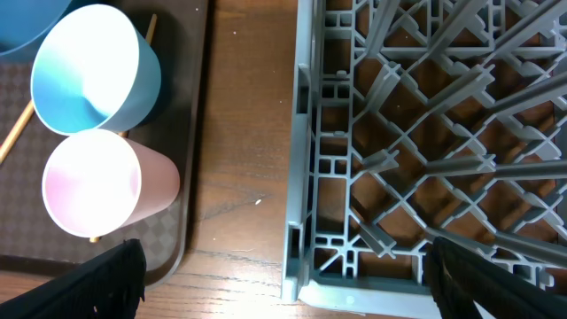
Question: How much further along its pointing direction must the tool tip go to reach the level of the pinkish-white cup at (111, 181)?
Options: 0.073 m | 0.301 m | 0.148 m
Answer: 0.148 m

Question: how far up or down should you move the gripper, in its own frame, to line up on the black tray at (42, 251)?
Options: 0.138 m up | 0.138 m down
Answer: 0.138 m down

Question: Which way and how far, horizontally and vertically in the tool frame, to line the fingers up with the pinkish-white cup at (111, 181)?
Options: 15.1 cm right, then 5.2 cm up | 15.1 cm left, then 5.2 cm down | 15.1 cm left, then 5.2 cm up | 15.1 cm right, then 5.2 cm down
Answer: 15.1 cm left, then 5.2 cm down

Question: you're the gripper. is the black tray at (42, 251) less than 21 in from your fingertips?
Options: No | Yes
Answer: Yes

